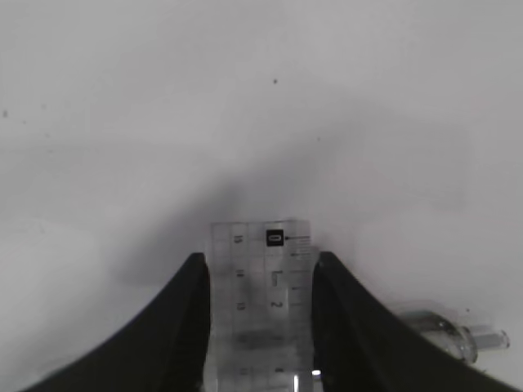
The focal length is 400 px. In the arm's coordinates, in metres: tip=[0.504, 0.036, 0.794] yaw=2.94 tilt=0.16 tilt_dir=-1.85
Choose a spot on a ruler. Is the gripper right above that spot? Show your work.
Ruler: pixel (262, 302)
Spot straight below the gripper: (259, 262)
Offset right in the image ≈ 0.000 m
Offset up in the image ≈ -0.012 m
Image right, in the arm's axes = (cos(yaw), sin(yaw)) = (cos(2.94), sin(2.94)) = (-0.980, 0.200)
Image up, in the arm's axes = (-sin(yaw), cos(yaw)) = (-0.200, -0.980)
Move = offset right × image right + offset up × image up = 0.000 × (-0.980, 0.200) + (-0.012) × (-0.200, -0.980) = (0.002, 0.012) m
Goal = tip + move = (0.504, 0.036) + (0.002, 0.012) = (0.506, 0.048) m
Length of the move = √(0.002² + 0.012²) = 0.012 m
Lined up (within 0.02 m)? 0.012 < 0.02, so yes
